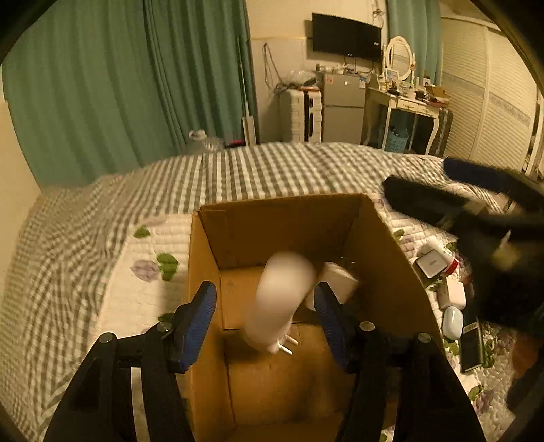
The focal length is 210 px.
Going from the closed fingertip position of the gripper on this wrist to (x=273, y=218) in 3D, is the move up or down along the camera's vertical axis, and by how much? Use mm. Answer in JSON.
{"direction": "up", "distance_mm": 50}

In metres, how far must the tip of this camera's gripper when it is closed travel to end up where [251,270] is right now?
0.15

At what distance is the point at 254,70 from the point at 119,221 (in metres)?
1.91

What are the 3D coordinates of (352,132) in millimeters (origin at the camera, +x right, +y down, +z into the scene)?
(824, -919, 1647)

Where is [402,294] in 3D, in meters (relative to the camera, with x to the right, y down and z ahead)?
(0.130, 0.059, 0.159)

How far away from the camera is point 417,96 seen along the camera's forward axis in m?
1.33

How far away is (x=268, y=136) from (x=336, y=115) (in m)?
0.76

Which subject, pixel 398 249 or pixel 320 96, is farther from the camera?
pixel 320 96

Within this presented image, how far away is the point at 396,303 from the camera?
0.17 metres

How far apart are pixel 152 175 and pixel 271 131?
183.6 centimetres

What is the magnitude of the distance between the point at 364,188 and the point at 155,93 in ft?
6.68

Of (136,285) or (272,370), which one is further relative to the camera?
(136,285)

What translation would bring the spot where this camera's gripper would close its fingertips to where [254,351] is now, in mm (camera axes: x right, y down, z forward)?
(-9, 98, 77)

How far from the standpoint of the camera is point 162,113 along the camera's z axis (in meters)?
1.62

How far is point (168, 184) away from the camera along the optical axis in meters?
0.38

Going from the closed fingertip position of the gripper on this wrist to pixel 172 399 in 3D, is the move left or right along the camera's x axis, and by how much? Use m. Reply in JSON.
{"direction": "left", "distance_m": 0.025}

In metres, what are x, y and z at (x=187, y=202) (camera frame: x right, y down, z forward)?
(-0.133, -0.054, 0.349)

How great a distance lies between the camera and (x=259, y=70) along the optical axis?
1.51 metres

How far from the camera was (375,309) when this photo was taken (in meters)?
0.20

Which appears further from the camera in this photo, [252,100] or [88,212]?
[252,100]

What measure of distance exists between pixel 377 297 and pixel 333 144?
0.39 m

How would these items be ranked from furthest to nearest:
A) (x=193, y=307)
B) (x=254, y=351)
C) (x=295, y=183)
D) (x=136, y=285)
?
1. (x=295, y=183)
2. (x=136, y=285)
3. (x=254, y=351)
4. (x=193, y=307)

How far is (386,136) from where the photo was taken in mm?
1603

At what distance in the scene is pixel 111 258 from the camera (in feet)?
0.84

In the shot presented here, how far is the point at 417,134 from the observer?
1772mm

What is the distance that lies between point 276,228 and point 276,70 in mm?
1962

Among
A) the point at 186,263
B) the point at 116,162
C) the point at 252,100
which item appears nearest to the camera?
the point at 186,263
